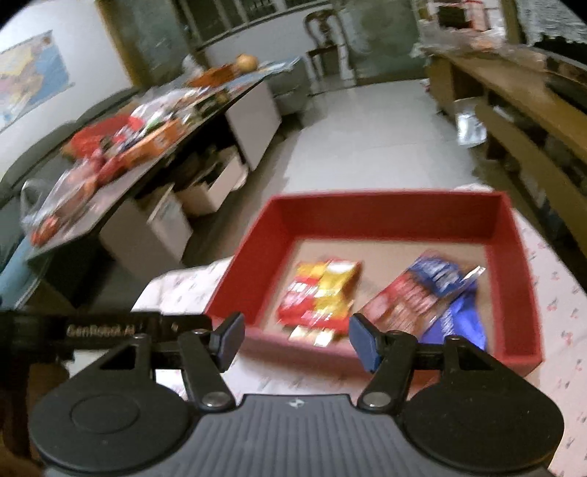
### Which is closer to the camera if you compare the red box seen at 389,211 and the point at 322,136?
The red box seen at 389,211, by the look of it.

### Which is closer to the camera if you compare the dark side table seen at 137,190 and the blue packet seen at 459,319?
The blue packet, by the look of it.

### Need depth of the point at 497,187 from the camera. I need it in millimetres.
It's 528 millimetres away.

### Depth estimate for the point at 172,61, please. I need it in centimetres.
The depth is 199.9 centimetres.

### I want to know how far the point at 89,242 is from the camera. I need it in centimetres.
Somewhere near 39.2 centimetres.

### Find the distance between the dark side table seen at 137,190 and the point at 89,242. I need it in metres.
I'd say 0.156 metres.

